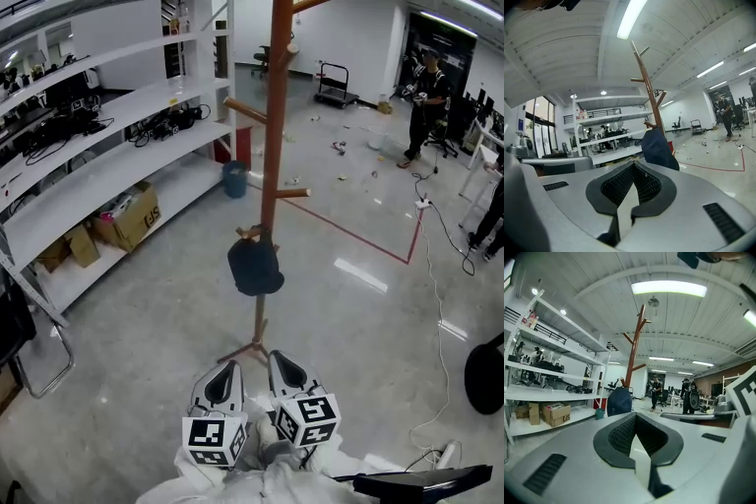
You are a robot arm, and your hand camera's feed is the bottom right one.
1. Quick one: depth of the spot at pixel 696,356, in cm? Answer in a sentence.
Along the camera's viewing axis, the spot at pixel 696,356 is 282.3 cm out.
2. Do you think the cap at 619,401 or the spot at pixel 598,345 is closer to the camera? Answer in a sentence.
The nearer to the camera, of the cap at 619,401 and the spot at pixel 598,345, is the cap at 619,401.
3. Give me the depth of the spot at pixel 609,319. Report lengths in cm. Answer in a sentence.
From the viewpoint of this photo, the spot at pixel 609,319 is 196.7 cm away.
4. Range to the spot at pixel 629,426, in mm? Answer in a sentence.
Looking through the camera, the spot at pixel 629,426 is about 86 mm away.
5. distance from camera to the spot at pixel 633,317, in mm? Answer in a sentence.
The distance from the camera to the spot at pixel 633,317 is 1761 mm.
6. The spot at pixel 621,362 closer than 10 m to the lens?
yes
